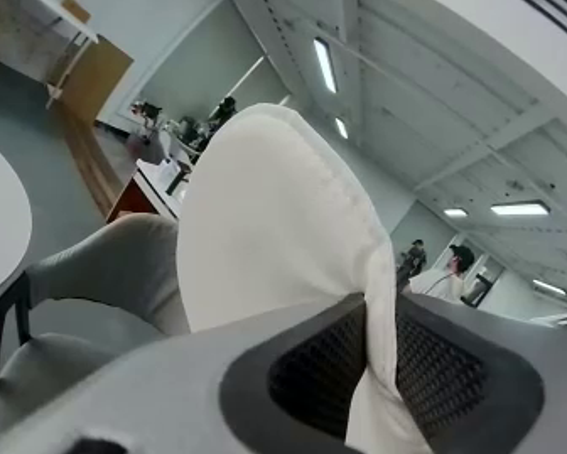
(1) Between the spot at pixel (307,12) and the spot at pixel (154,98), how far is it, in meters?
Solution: around 2.63 meters
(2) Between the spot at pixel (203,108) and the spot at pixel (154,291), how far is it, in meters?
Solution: around 4.69 meters
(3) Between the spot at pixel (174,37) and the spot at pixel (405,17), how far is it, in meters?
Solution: around 3.04 meters
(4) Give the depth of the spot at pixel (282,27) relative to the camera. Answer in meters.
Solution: around 3.58 meters
